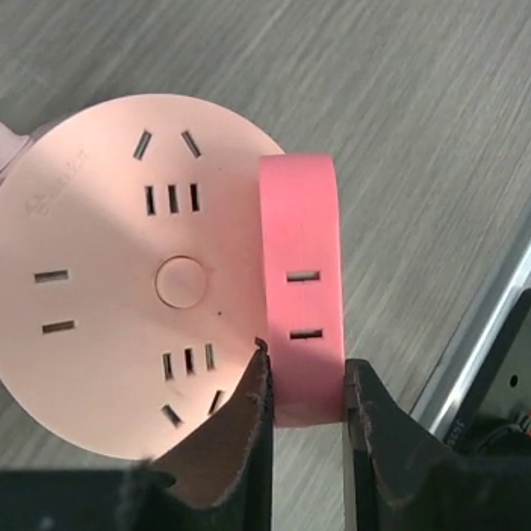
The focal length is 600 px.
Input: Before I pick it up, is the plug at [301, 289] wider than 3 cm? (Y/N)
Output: N
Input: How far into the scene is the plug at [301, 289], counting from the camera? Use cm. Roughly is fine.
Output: The camera is 13 cm from the plug at [301, 289].
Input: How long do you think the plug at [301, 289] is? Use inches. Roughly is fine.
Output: Probably 2 in.
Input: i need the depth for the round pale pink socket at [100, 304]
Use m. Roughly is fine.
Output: About 0.15 m.
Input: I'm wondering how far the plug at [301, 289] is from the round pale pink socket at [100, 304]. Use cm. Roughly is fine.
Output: ~6 cm
